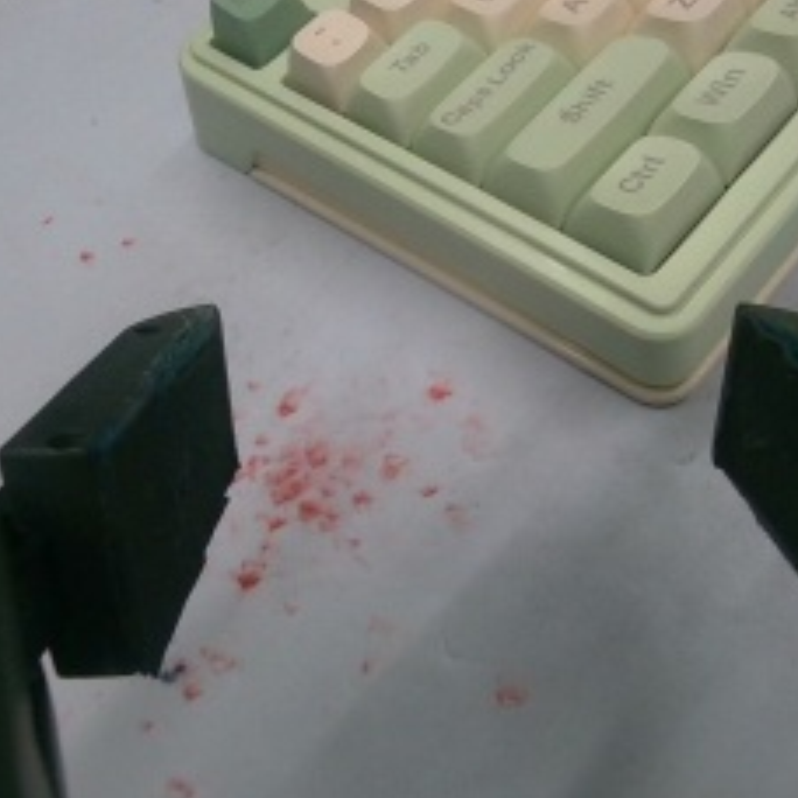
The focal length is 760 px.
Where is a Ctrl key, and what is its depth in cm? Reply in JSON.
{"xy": [656, 190], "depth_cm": 12.3}
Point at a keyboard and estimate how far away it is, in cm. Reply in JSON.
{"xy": [593, 148], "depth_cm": 13.2}
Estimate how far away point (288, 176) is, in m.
0.180
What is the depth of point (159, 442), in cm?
8.4
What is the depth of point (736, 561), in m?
0.120
